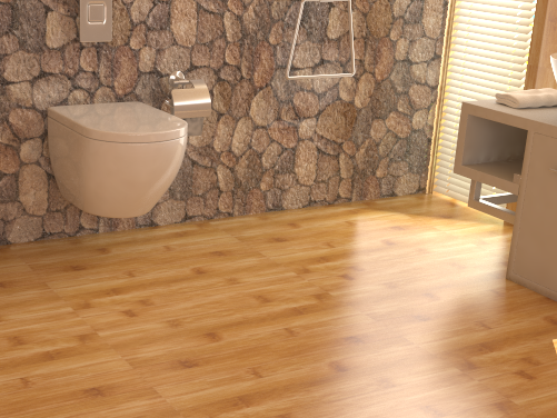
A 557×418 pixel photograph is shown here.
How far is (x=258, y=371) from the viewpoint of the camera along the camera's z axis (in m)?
2.70

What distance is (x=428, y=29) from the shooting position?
4.32 meters

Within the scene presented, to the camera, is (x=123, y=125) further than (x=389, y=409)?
Yes

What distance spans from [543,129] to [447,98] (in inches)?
44.0

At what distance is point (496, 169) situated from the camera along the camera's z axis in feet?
12.0

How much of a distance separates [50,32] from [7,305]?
0.99 meters

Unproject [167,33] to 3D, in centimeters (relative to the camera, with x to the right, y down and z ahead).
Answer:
(-41, -65, 366)

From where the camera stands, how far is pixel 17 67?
338 centimetres

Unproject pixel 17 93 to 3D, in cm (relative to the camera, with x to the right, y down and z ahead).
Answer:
(-91, -40, 341)

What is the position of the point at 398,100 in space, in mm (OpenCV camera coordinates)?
(512, -464, 4340)

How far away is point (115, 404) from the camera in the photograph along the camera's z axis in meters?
2.46

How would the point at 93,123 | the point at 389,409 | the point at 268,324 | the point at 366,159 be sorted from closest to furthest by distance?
the point at 389,409 → the point at 268,324 → the point at 93,123 → the point at 366,159

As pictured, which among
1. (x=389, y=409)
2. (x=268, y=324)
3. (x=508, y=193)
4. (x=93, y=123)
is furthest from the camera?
(x=508, y=193)

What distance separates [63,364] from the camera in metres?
2.66

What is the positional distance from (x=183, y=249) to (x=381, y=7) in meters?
1.35

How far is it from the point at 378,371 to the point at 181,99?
4.45ft

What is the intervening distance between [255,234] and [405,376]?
4.16ft

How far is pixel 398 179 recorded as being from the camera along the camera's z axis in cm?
446

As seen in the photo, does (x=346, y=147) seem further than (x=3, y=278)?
Yes

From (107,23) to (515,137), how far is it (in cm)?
157

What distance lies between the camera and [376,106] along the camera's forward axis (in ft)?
14.0

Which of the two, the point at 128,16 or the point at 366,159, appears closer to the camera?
the point at 128,16

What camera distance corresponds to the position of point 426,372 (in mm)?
2771
